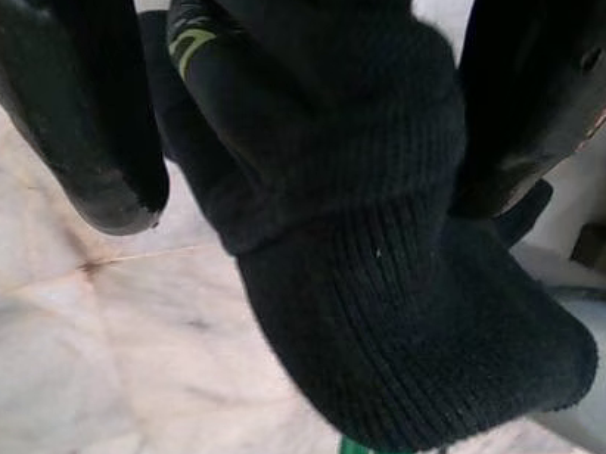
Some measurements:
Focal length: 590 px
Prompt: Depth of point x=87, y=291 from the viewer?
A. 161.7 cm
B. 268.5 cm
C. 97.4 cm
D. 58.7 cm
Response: C

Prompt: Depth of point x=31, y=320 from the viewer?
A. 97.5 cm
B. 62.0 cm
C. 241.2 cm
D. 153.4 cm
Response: A

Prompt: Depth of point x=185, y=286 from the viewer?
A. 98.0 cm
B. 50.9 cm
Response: A

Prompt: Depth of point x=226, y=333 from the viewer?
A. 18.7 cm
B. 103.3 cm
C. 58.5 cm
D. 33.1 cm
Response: B

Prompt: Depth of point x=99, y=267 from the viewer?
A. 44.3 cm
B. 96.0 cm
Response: B

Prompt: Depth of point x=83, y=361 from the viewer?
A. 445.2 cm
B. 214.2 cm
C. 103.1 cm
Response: C

